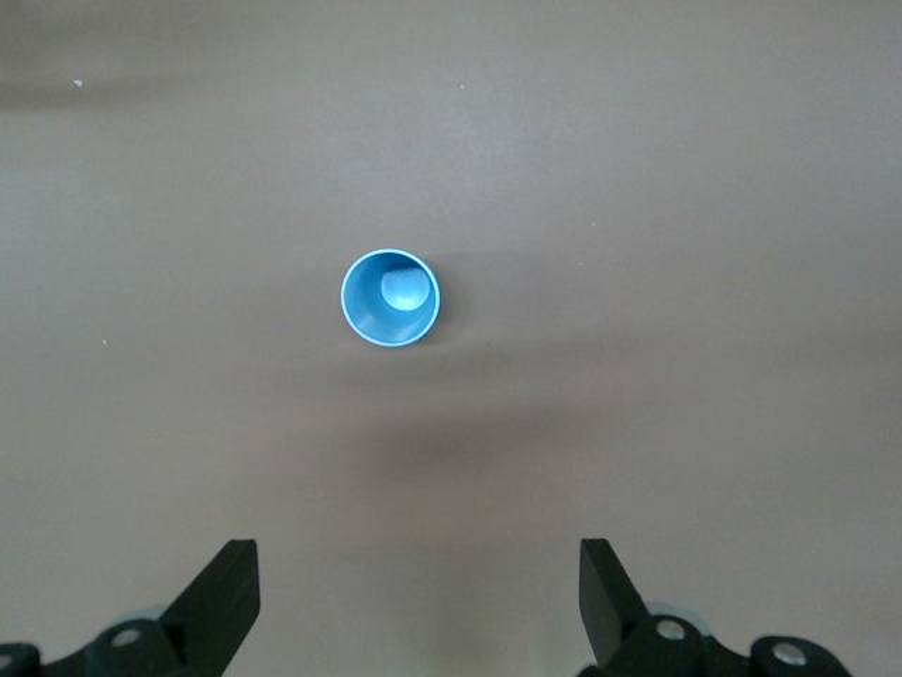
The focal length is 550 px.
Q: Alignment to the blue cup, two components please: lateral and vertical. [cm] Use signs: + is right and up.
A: [-5.5, 8.3]
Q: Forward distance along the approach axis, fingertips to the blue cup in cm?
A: 38.3
